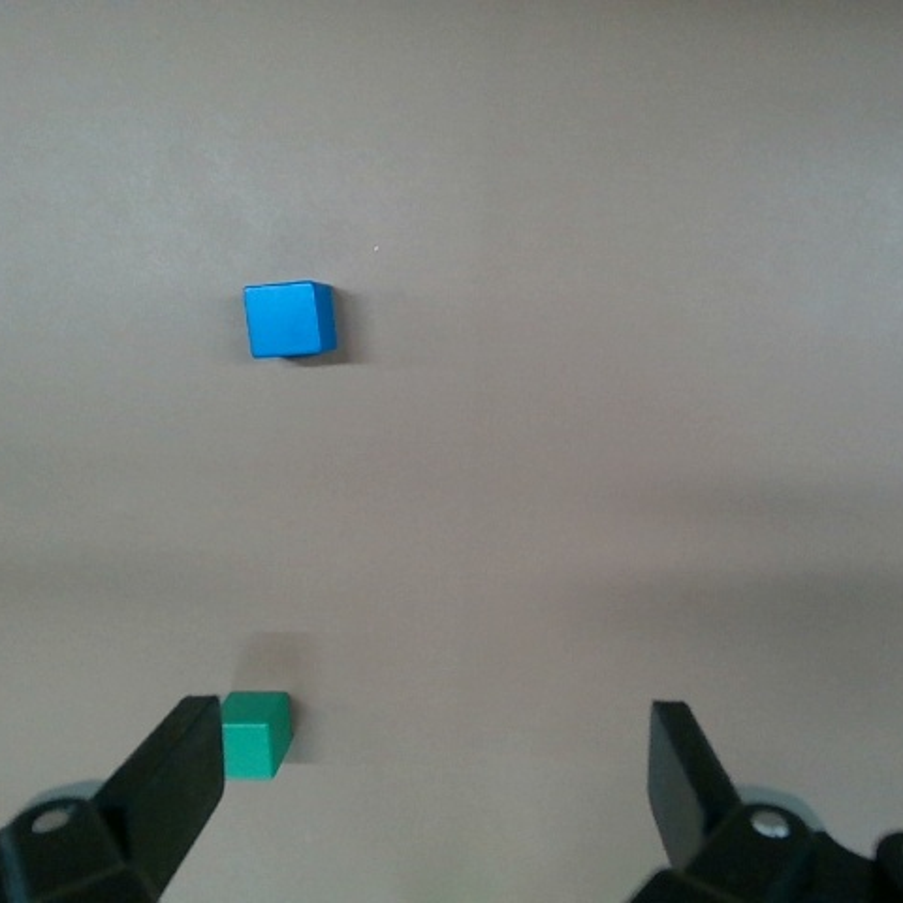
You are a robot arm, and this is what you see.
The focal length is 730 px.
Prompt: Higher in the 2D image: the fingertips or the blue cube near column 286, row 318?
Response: The blue cube near column 286, row 318 is higher in the 2D image.

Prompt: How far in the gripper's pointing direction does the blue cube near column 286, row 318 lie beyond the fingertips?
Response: 34.0 cm more.

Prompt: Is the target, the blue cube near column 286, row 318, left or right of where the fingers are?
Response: Pretty sure it's left.

